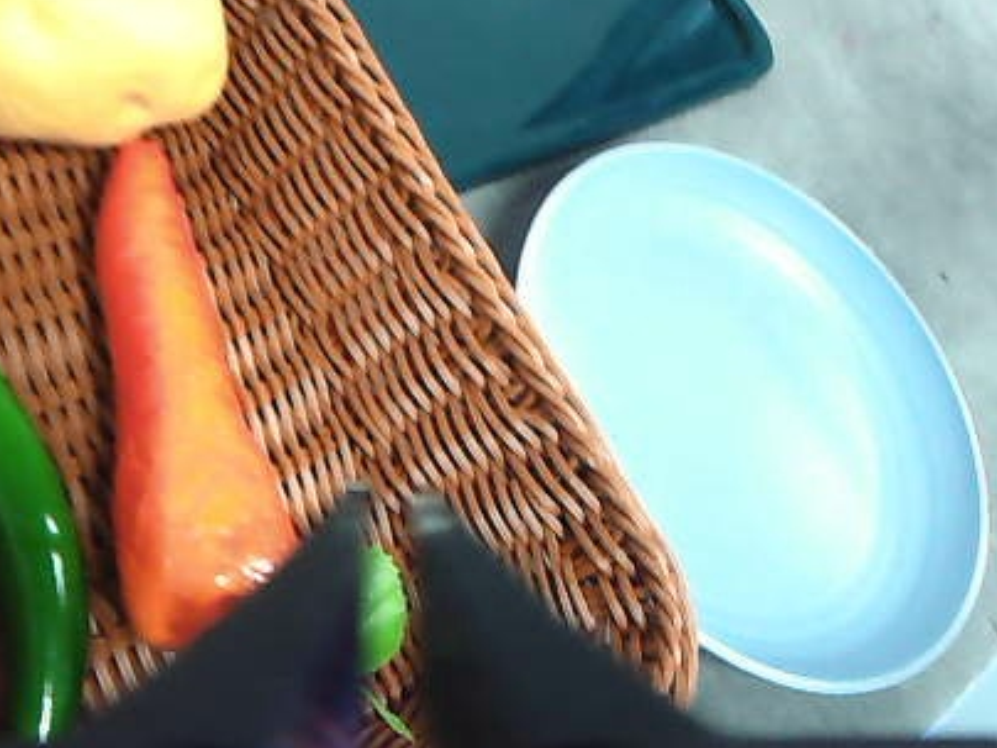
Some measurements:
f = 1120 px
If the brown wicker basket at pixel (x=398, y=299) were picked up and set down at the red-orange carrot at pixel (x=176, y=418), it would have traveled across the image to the left.
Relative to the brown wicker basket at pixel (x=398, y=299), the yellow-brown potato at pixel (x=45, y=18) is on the left in the image.
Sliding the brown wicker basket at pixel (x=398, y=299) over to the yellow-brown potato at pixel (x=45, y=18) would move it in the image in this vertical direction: up.
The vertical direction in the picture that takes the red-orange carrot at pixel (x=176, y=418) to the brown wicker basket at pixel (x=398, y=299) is up.
